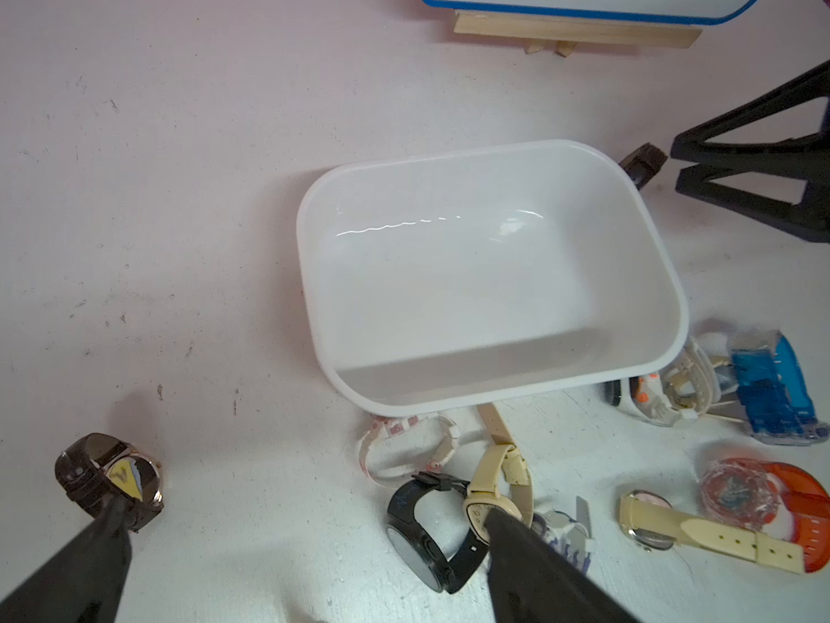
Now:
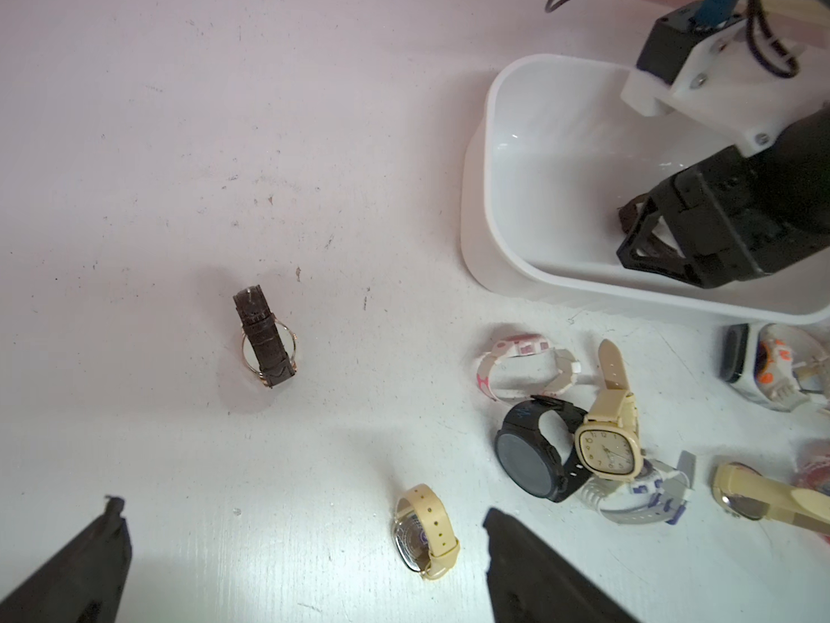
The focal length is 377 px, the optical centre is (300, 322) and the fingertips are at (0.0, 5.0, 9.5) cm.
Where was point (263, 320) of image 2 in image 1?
[88, 480]
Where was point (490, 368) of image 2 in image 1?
[366, 453]
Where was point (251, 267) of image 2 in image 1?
[108, 396]
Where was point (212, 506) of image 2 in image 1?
out of view
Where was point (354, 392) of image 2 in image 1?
[234, 510]
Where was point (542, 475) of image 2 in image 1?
[426, 573]
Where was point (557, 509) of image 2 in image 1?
[457, 601]
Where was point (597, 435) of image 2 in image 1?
[481, 507]
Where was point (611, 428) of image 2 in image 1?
[490, 499]
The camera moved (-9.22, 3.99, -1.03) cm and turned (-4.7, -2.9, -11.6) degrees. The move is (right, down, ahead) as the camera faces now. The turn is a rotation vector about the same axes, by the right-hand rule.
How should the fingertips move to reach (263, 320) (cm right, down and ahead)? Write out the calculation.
Same point in image 1: (88, 480)
Lens distortion: small
With the camera's turn undone = (88, 480) rotated by (4.7, 2.9, 11.6) degrees = (95, 400)
Disparity in x = 95 - 263 = -168 px
Pixels from centre = 95 - 300 = -205 px
Depth = (focal length * move right - pixels from centre * move ahead) / disparity = (377 * (-9.22) - (-205) * (-1.03)) / (-168) = (-3475.94 - 211.15) / (-168) = -3687.09 / (-168) = 21.9 cm
Right of the camera = (x - centre x) * depth / focal length = (263 - 300) * 21.9 / 377 = -2.1 cm
Down from the camera = (y - centre y) * depth / focal length = (320 - 322) * 21.9 / 377 = -0.1 cm
Offset = (right, down, depth) - fingertips = (-2.1, -0.1, 21.9) - (0.0, 5.0, 9.5) = (-2.1, -5.1, 12.4) cm
Is that point where the fingertips would close? no
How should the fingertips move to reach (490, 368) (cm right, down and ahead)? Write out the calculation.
Same point in image 1: (366, 453)
Lens distortion: small
With the camera's turn undone = (366, 453) rotated by (4.7, 2.9, 11.6) degrees = (360, 433)
Disparity in x = 360 - 490 = -130 px
Pixels from centre = 360 - 300 = 60 px
Depth = (focal length * move right - pixels from centre * move ahead) / disparity = (377 * (-9.22) - 60 * (-1.03)) / (-130) = (-3475.94 - (-61.8)) / (-130) = -3414.14 / (-130) = 26.3 cm
Right of the camera: about 13.2 cm
Down from the camera: about 3.0 cm
Offset = (right, down, depth) - fingertips = (13.2, 3.0, 26.3) - (0.0, 5.0, 9.5) = (13.2, -2.0, 16.8) cm
Is that point where the fingertips would close? no
